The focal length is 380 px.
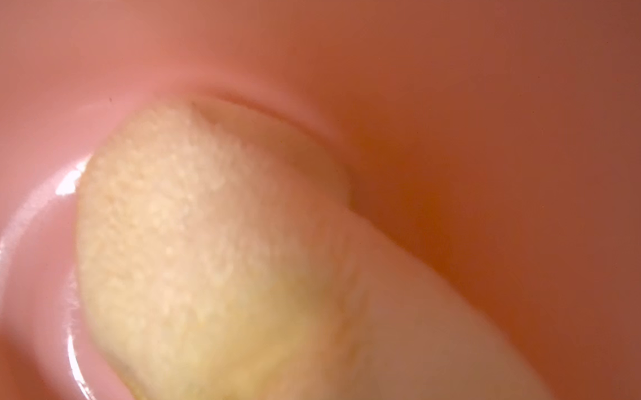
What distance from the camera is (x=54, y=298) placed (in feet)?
0.351

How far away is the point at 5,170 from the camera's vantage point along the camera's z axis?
0.092 meters

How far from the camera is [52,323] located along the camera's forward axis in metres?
0.107

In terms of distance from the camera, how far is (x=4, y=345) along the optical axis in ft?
0.336

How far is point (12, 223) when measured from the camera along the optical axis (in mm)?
99

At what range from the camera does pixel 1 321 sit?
102mm

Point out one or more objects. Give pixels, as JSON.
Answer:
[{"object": "cloth", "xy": [207, 274]}]

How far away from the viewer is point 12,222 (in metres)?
0.099

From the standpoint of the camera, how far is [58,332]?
0.108 m
